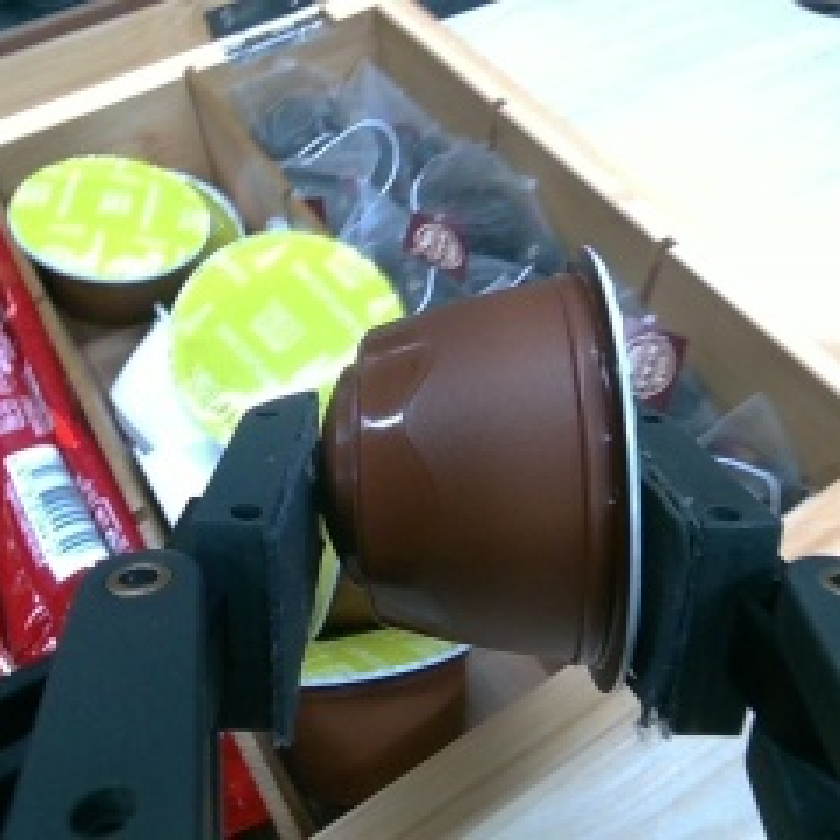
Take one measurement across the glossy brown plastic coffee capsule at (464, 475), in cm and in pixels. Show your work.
Real span ≈ 3.5 cm
Endpoints: (326, 481), (634, 469)
Span in the image = √((634 - 326)² + (481 - 469)²) = 308 px
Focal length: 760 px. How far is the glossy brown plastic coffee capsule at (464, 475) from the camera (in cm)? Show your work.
Distance = focal length · real span / span in the image = 760 · 3.5 / 308 = 8.6 cm
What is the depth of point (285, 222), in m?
0.21
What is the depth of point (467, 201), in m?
0.22
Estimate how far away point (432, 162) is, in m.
0.23
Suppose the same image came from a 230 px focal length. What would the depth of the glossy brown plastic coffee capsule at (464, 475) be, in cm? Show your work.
Distance = focal length · real span / span in the image = 230 · 3.5 / 308 = 2.6 cm
